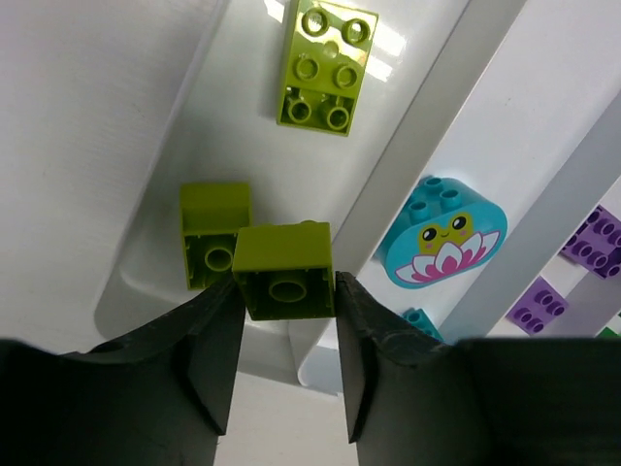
Nudging the purple brick at <539, 305> sideways with fingers on its right side in the camera's view: away from the gripper or toward the gripper?
1. toward the gripper
2. away from the gripper

1. toward the gripper

Would 'it's to the left of the purple brick at <539, 305>' be a correct hint for locating the green lego at <328, 34> in this photo?
1. no
2. yes

2. yes

